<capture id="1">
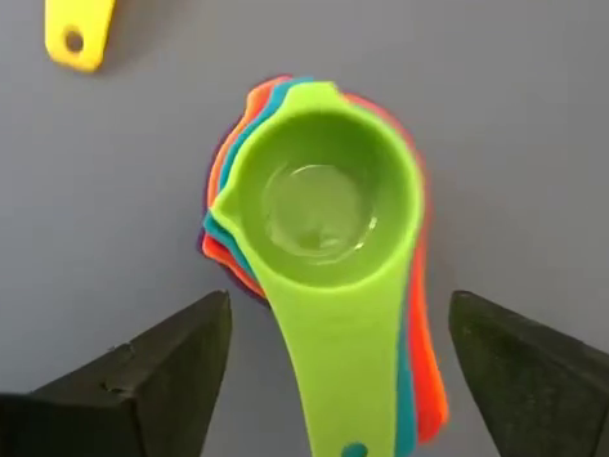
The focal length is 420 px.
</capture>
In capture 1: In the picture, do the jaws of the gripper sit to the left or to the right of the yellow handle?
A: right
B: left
A: right
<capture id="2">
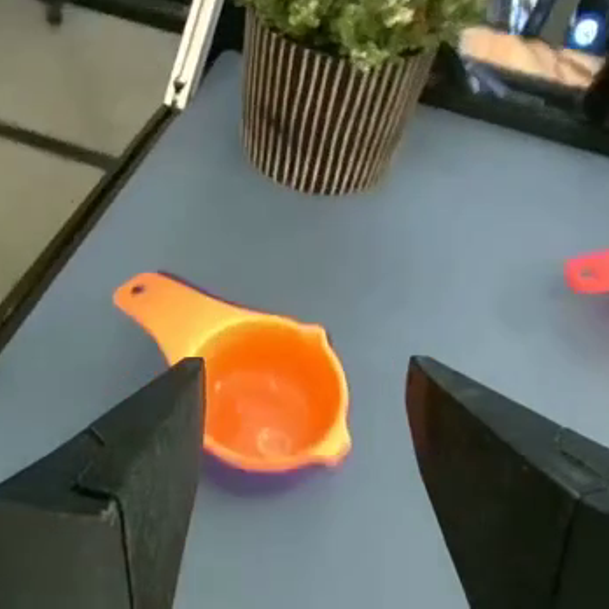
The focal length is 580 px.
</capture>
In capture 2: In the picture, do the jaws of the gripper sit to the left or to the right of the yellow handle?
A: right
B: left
A: right
